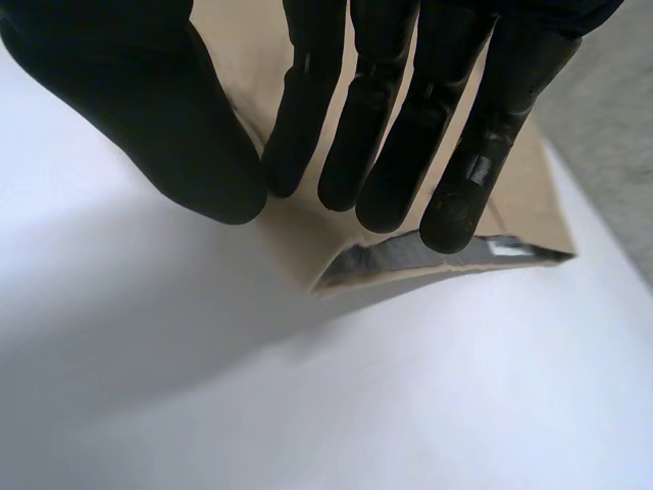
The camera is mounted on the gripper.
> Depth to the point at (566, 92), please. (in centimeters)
59.6 cm.
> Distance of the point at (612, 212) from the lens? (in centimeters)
Roughly 57.9 cm.
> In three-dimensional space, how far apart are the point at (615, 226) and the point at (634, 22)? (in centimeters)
Roughly 27.3 cm.
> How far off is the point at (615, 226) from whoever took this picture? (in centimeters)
The depth is 57.9 cm.
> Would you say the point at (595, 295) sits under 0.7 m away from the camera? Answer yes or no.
yes
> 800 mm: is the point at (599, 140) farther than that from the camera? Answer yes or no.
no
